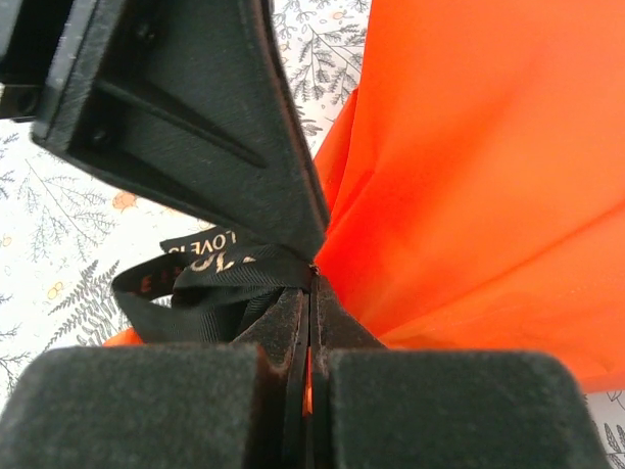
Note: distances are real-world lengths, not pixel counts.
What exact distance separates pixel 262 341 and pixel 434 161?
0.550 feet

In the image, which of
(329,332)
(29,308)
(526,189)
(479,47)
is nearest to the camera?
(329,332)

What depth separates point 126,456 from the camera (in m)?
0.03

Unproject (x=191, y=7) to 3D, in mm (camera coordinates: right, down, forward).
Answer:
(-30, -57, 100)

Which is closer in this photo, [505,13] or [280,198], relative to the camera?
[280,198]

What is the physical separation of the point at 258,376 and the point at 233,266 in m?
0.10

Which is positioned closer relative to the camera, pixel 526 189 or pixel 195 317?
pixel 195 317

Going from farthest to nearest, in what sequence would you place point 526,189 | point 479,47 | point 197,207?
point 479,47
point 526,189
point 197,207

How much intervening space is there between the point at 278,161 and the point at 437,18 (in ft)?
0.52

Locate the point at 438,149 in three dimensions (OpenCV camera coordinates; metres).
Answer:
(0.070, -0.047, 0.220)

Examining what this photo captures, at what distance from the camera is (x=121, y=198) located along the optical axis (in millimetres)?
314

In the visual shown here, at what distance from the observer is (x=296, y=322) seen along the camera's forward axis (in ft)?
0.32

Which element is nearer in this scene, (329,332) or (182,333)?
(329,332)

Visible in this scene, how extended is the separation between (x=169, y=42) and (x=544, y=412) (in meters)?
0.11

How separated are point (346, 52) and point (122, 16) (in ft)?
0.85

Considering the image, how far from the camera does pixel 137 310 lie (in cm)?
14.5

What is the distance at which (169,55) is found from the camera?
10.5 cm

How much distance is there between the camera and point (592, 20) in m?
0.20

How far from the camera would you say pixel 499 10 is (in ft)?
0.70

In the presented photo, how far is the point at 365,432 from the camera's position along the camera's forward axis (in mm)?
31

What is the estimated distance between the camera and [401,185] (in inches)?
8.76

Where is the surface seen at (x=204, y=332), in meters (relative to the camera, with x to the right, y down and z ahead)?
(-0.036, 0.033, 0.136)

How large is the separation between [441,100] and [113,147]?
0.17m
